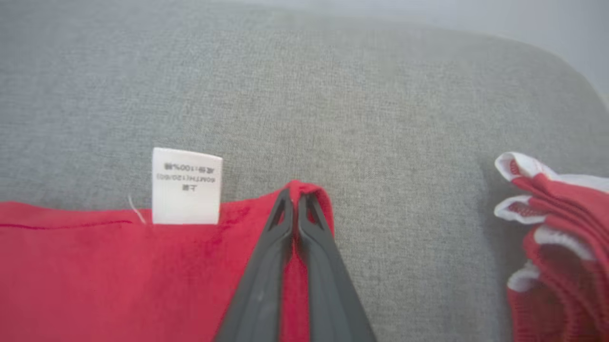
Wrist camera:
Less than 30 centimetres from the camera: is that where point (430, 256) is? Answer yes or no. Yes
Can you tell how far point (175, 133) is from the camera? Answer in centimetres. 12.1 centimetres.
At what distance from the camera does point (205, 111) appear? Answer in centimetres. Point (205, 111) sits about 12.7 centimetres away.
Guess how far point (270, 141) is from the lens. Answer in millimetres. 123 millimetres or so.
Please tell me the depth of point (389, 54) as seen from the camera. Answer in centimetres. Somewhere near 15.3 centimetres.
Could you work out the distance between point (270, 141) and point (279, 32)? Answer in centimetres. I get 8.4 centimetres.
